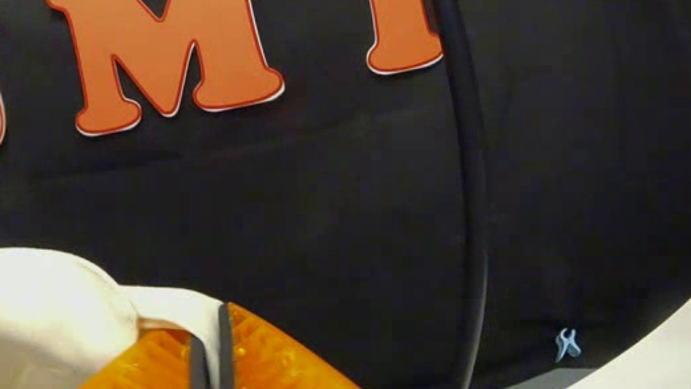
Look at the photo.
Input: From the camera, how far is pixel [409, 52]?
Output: Maybe 29.2 inches.
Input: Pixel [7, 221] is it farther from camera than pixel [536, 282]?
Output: nope
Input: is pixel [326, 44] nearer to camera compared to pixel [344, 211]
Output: yep
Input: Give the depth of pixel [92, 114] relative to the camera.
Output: 24.5 inches.
